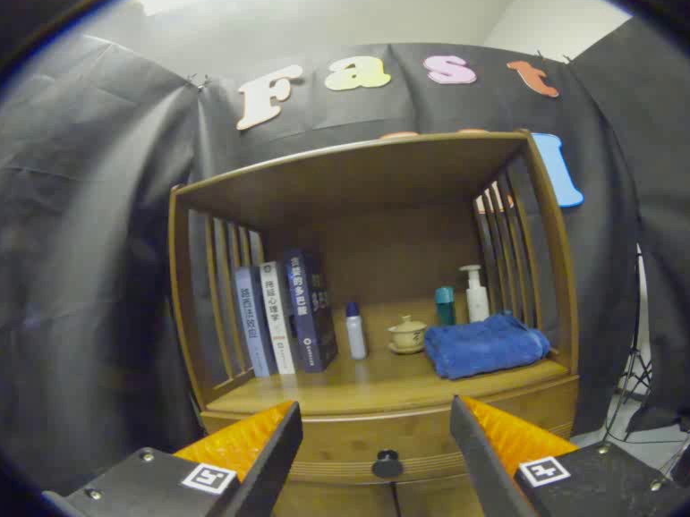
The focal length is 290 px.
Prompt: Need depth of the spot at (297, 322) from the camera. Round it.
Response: That's 53 cm.

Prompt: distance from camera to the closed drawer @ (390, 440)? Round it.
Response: It's 29 cm away.

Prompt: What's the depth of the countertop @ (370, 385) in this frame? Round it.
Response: The depth is 40 cm.

